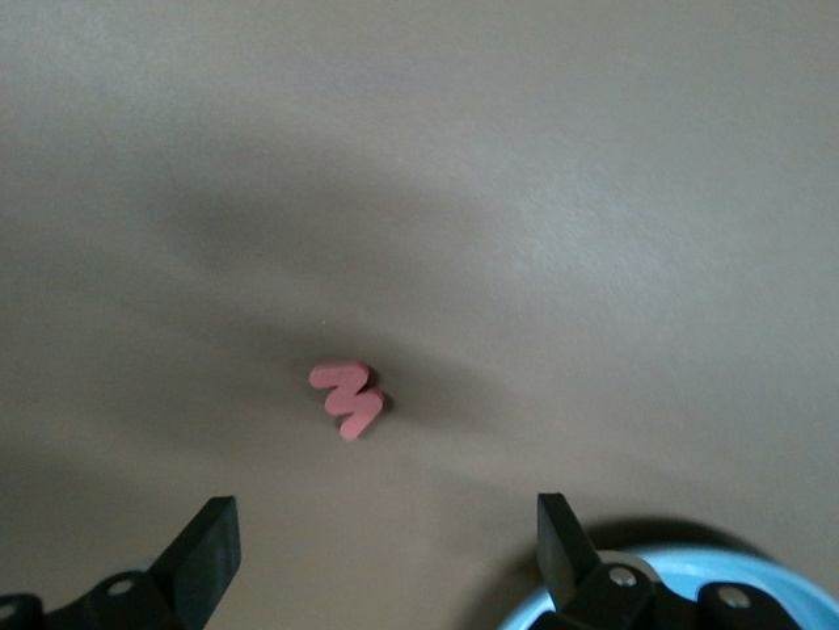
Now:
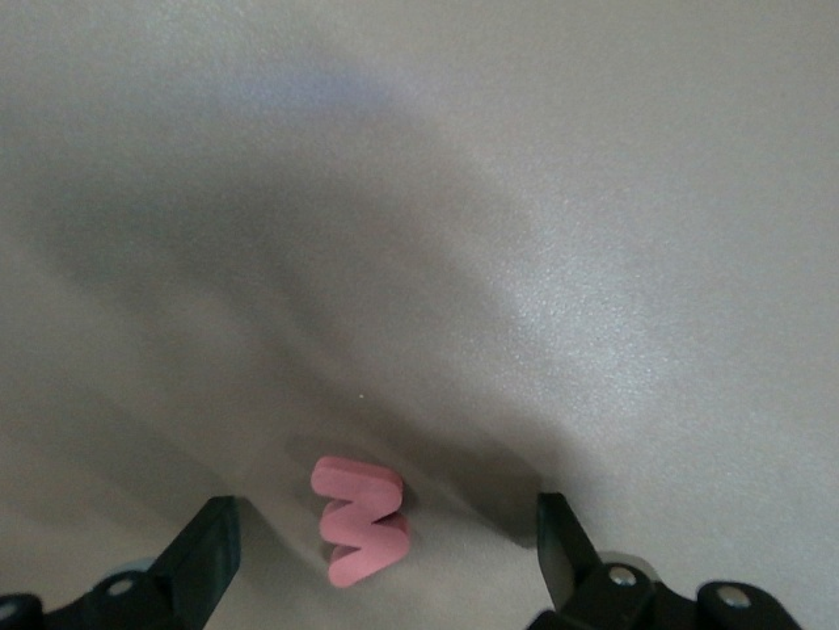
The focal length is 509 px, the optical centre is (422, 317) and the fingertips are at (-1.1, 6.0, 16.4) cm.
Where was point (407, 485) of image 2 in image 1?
[371, 367]
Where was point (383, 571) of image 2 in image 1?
[371, 424]
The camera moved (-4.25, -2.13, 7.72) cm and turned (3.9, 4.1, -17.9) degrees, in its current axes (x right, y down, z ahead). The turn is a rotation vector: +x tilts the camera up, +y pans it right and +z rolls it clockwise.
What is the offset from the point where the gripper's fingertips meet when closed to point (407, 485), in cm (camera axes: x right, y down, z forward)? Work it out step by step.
Same point in image 1: (371, 367)
Lens distortion: small
With the camera's turn undone = (371, 367) rotated by (-3.9, -4.1, 17.9) degrees = (315, 378)
Parallax in y = 378 − 485 = -107 px
Pixels from centre = 378 − 317 = 61 px
Depth = (focal length × move down − pixels from centre × move ahead) / parallax = (509 × (-2.13) − 61 × 7.72) / (-107) = (-1084.17 − 470.92) / (-107) = -1555.09 / (-107) = 14.5 cm
Right of the camera = (x − centre x) × depth / focal length = (407 − 422) × 14.5 / 509 = -0.4 cm
Down from the camera = (y − centre y) × depth / focal length = (485 − 317) × 14.5 / 509 = 4.8 cm
From the fingertips = (right, down, depth) − fingertips = (-0.4, 4.8, 14.5) − (-1.1, 6.0, 16.4) = (0.7, -1.2, -1.9) cm
Would the fingertips close on that exact spot? maybe
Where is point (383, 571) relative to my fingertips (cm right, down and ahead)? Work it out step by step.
Same point in image 1: (371, 424)
Lens distortion: small
With the camera's turn undone = (371, 424) rotated by (-3.9, -4.1, 17.9) degrees = (296, 434)
Parallax in y = 434 − 571 = -137 px
Pixels from centre = 434 − 317 = 117 px
Depth = (focal length × move down − pixels from centre × move ahead) / parallax = (509 × (-2.13) − 117 × 7.72) / (-137) = (-1084.17 − 903.24) / (-137) = -1987.41 / (-137) = 14.5 cm
Right of the camera = (x − centre x) × depth / focal length = (383 − 422) × 14.5 / 509 = -1.1 cm
Down from the camera = (y − centre y) × depth / focal length = (571 − 317) × 14.5 / 509 = 7.2 cm
From the fingertips = (right, down, depth) − fingertips = (-1.1, 7.2, 14.5) − (-1.1, 6.0, 16.4) = (0.0, 1.2, -1.9) cm
Would the fingertips close on that exact spot? maybe
